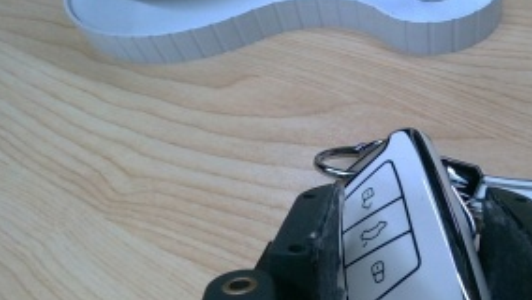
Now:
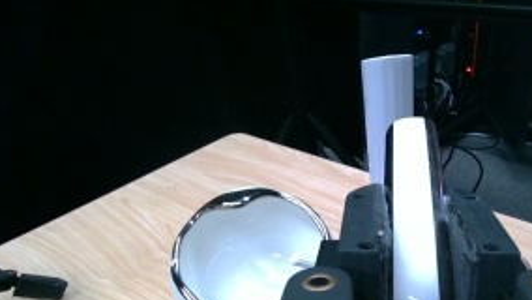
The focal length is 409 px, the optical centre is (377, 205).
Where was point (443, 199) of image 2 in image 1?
moved
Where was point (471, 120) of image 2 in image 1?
out of view
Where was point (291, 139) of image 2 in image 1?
out of view
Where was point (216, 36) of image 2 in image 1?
out of view
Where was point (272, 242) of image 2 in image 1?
out of view
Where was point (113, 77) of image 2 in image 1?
out of view
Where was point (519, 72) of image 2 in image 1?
out of view
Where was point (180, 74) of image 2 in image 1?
out of view
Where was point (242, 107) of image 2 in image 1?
out of view
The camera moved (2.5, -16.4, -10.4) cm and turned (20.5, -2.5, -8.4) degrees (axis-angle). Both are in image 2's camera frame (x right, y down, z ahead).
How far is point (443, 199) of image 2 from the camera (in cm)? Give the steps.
Match in image 1: it moved, so can't triangulate
Depth by eye: about 10.4 cm
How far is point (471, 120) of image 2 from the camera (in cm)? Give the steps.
Match in image 1: out of view, so can't triangulate
Depth by eye: about 204.8 cm
